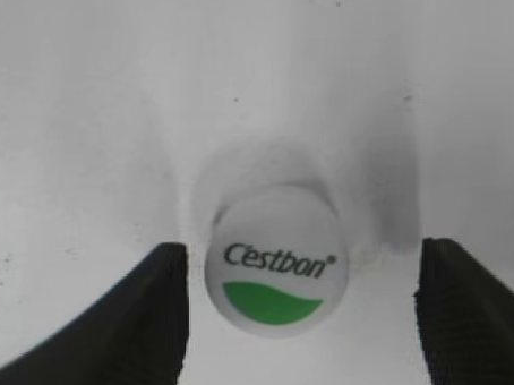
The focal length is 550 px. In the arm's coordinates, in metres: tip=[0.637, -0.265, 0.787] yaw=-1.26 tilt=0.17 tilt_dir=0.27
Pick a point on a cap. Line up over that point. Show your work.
Cap: pixel (273, 273)
Spot straight below the gripper: (306, 283)
Error right in the image ~ -0.006 m
Error up in the image ~ 0.007 m
Image right, in the arm's axes = (cos(yaw), sin(yaw)) = (cos(-1.26), sin(-1.26)) = (0.306, -0.952)
Image up, in the arm's axes = (-sin(yaw), cos(yaw)) = (0.952, 0.306)
Move = error right * image right + error up * image up = -0.006 * (0.306, -0.952) + 0.007 * (0.952, 0.306) = (0.005, 0.008) m
New position = tip + move = (0.637, -0.265) + (0.005, 0.008) = (0.642, -0.257) m
Length of the move = sqrt(0.005**2 + 0.008**2) = 0.009 m
Lined up before the move (within 0.02 m)? 0.009 < 0.02, so yes
